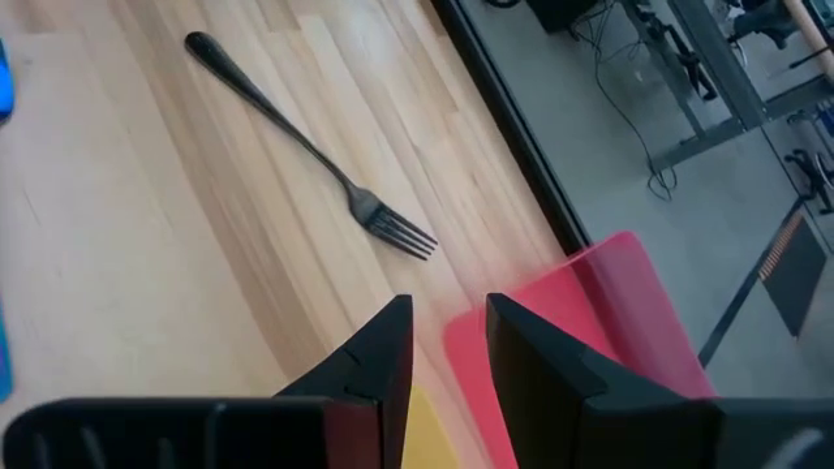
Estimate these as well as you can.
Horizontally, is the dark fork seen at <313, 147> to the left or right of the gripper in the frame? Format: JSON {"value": "left"}
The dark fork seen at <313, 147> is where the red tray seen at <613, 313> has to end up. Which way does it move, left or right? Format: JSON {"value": "left"}
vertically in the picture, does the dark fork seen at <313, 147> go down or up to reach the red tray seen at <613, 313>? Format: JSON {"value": "down"}
